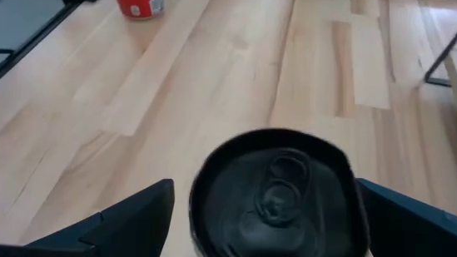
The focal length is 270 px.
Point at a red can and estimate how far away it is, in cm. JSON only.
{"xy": [141, 3], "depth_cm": 38.1}
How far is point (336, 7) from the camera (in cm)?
44.5
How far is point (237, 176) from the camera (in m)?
0.104
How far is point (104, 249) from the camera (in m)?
0.060
